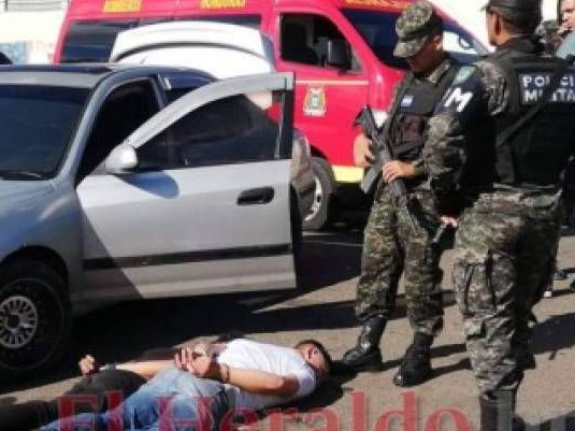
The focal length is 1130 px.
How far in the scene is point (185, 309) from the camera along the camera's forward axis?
7.20 metres

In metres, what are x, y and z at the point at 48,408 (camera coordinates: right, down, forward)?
(-0.97, 0.79, 4.55)

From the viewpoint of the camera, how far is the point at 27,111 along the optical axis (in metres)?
6.29

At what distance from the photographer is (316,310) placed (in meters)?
7.17

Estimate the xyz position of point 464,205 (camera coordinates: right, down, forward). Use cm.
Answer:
(70, -4, 451)

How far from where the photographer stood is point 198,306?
724cm

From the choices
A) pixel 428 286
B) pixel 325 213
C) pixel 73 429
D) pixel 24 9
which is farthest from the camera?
pixel 24 9

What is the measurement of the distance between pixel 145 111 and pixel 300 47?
387 cm

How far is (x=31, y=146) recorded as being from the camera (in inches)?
240

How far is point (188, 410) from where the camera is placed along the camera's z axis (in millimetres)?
4568

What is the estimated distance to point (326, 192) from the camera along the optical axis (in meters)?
9.98

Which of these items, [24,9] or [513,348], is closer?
[513,348]

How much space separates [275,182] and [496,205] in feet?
7.27

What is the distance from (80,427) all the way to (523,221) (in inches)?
73.6

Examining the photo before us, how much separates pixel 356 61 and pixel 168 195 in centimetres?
416

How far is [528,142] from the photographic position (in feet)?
14.1

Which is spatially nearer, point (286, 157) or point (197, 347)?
point (197, 347)

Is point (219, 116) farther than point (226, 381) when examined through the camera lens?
Yes

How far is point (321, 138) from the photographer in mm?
10056

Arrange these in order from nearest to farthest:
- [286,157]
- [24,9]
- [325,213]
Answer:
1. [286,157]
2. [325,213]
3. [24,9]

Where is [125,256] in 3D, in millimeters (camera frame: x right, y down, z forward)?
(-863, 217, 5982)

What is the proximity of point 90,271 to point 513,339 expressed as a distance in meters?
2.42

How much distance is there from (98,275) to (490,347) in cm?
236
